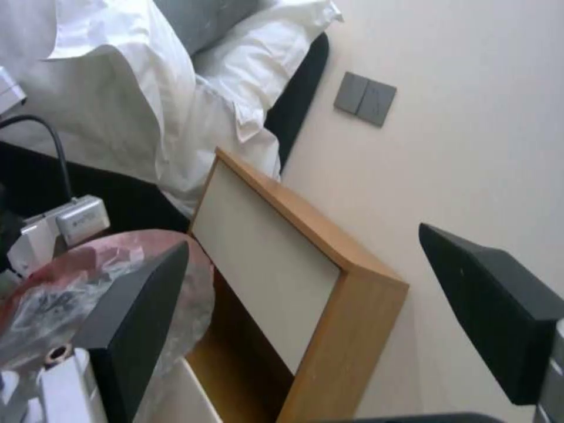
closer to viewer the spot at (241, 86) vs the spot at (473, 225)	The spot at (473, 225).
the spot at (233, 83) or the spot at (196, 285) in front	The spot at (196, 285).
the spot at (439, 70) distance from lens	72 cm.
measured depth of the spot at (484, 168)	62 cm.
